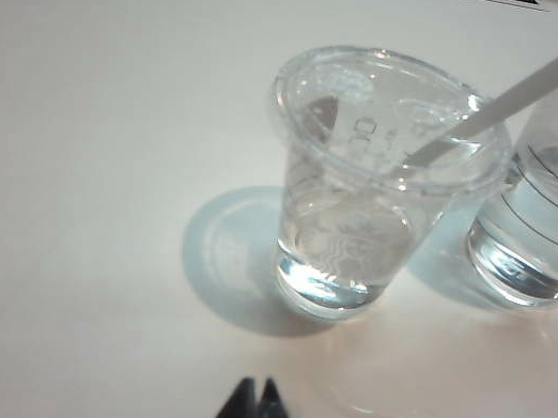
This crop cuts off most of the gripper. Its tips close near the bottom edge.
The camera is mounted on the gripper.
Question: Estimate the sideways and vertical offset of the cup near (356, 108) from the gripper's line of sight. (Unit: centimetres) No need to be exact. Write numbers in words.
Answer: right: three centimetres, then up: one centimetre

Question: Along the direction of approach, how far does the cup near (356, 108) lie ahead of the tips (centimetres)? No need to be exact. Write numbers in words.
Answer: fourteen centimetres

